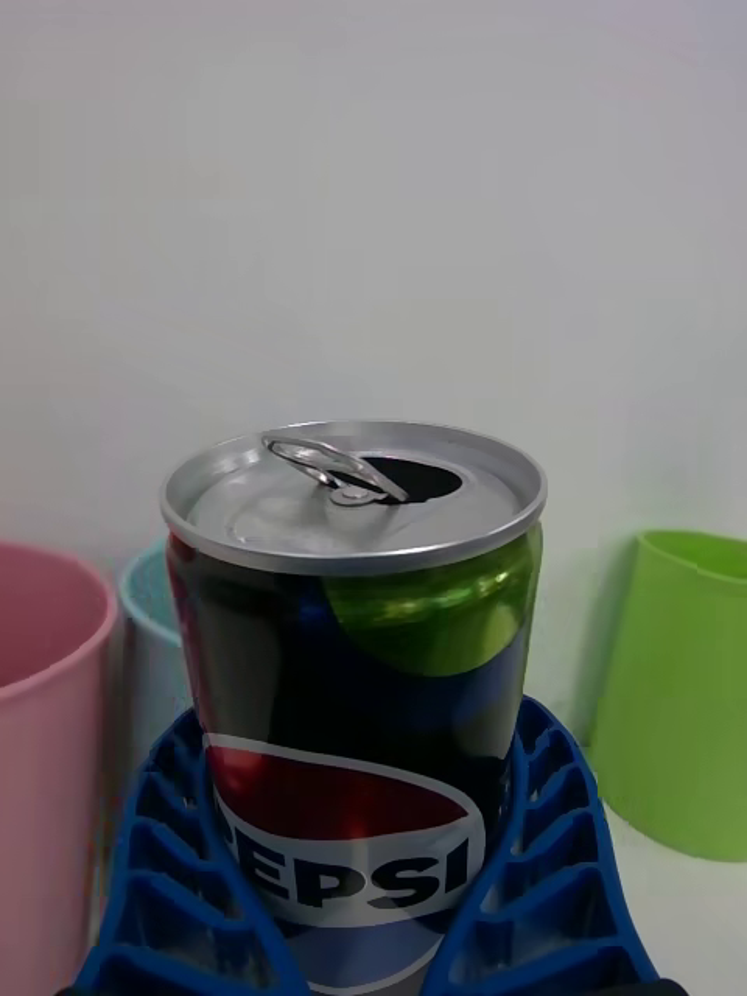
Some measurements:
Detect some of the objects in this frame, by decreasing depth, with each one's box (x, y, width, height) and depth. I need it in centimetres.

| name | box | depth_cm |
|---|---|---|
| green plastic cup | [590, 531, 157, 330] | 47.4 |
| pink plastic cup | [0, 543, 117, 453] | 29.5 |
| light blue cup | [118, 542, 73, 236] | 25.1 |

